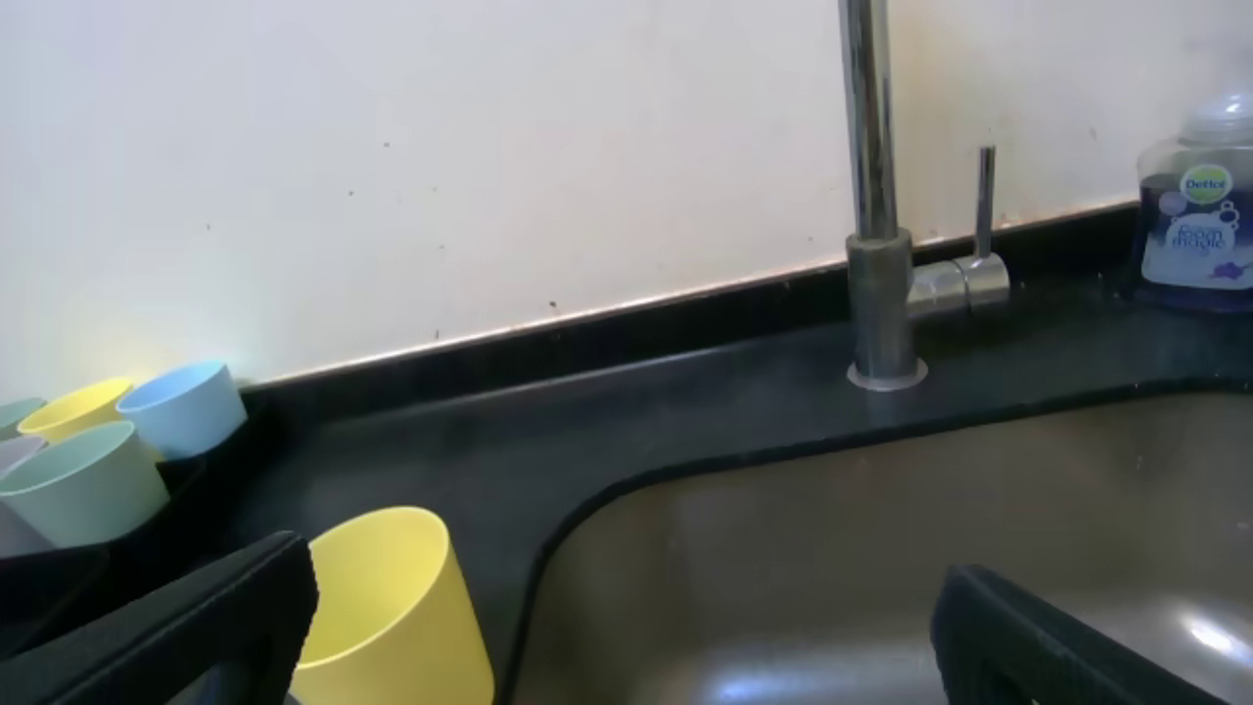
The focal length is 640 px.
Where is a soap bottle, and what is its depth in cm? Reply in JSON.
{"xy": [1197, 212], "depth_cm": 37.9}
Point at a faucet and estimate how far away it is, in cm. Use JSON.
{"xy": [874, 196], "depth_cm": 36.5}
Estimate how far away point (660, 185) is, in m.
0.454
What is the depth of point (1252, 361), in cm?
34.5
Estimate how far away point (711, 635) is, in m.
0.425
